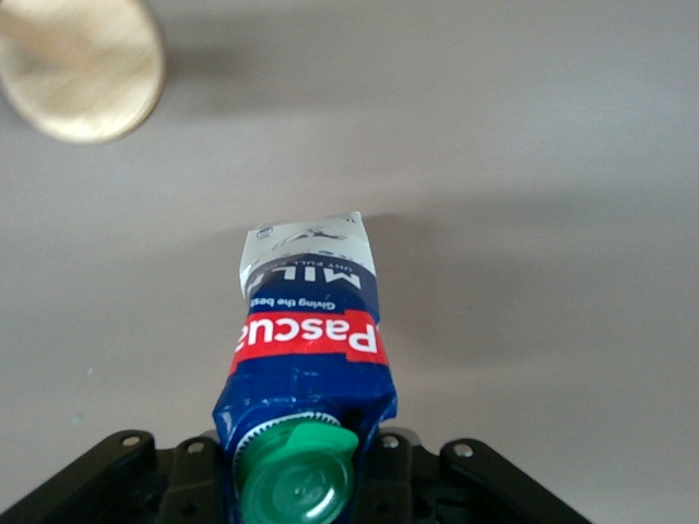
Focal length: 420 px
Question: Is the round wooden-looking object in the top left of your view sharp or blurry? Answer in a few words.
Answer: It's somewhat blurry.

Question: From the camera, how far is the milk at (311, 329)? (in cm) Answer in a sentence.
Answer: It's 13.0 centimeters away.

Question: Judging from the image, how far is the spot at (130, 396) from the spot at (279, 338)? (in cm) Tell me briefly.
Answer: Straight line: 33.6 centimeters.

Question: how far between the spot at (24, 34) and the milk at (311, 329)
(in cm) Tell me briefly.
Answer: Approximately 31.3 centimeters.

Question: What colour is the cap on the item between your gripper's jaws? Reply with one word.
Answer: Green

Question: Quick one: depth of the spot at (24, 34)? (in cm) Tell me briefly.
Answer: About 28.4 centimeters.

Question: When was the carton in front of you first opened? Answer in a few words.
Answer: Can't tell from the photo.

